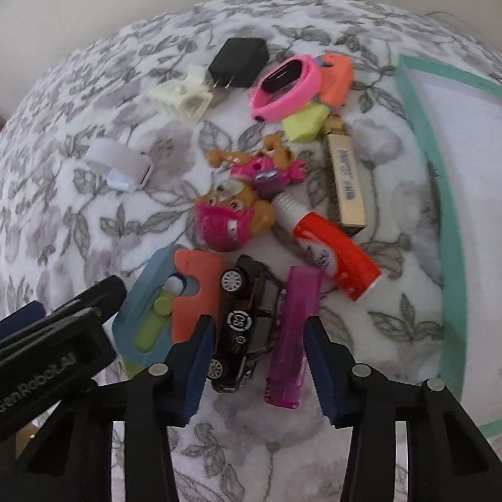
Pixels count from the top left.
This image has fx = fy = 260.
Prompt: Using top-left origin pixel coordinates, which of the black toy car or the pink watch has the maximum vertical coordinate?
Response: the black toy car

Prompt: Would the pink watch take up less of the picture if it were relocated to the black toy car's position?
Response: no

